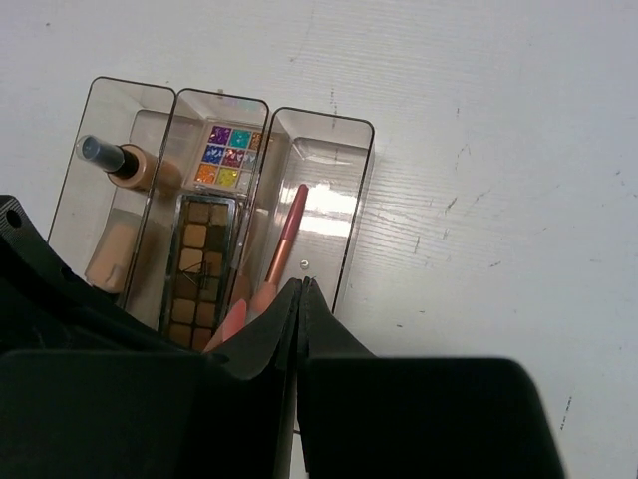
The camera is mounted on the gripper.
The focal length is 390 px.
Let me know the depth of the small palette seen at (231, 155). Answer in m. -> That's 0.341 m.
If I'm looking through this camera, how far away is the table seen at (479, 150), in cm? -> The table seen at (479, 150) sits about 32.7 cm away.
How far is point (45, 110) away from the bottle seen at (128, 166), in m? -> That's roughly 0.173 m.
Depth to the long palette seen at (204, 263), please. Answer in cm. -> I'd say 31.9 cm.
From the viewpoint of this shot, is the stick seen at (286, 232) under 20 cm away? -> Nope.
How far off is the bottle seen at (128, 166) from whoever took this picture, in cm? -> About 30.3 cm from the camera.
